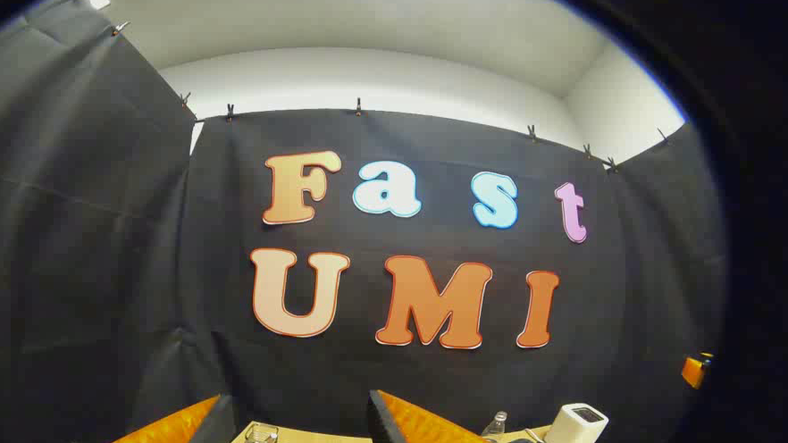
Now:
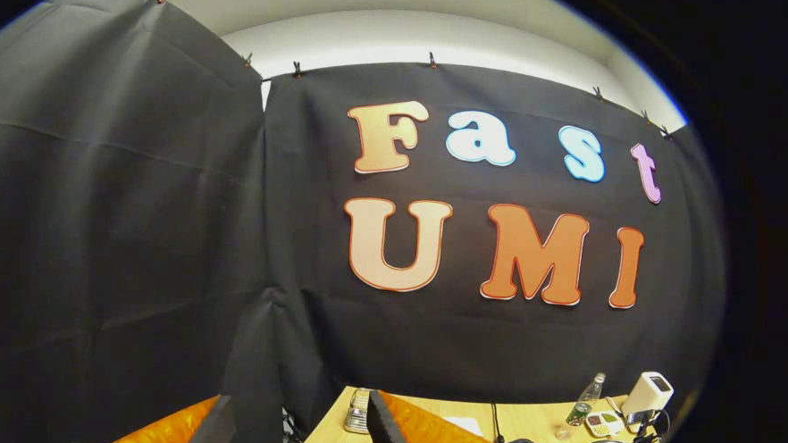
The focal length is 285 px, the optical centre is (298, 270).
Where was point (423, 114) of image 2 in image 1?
[336, 165]
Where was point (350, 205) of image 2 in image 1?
[256, 255]
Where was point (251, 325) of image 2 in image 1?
[159, 361]
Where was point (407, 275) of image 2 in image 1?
[305, 322]
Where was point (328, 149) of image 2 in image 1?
[243, 197]
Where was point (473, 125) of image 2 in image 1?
[383, 176]
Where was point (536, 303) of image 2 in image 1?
[434, 347]
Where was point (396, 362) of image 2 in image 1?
[296, 400]
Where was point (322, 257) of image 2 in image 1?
[231, 301]
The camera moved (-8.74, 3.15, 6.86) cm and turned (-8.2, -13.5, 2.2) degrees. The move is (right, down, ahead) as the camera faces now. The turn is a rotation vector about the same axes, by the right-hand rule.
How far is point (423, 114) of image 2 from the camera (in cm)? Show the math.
Match in image 1: (336, 165)
Lens distortion: too large to triangulate
Depth by eye ~ 75.5 cm
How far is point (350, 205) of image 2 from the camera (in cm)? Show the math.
Match in image 1: (256, 255)
Lens distortion: too large to triangulate
Depth by eye ~ 87.8 cm
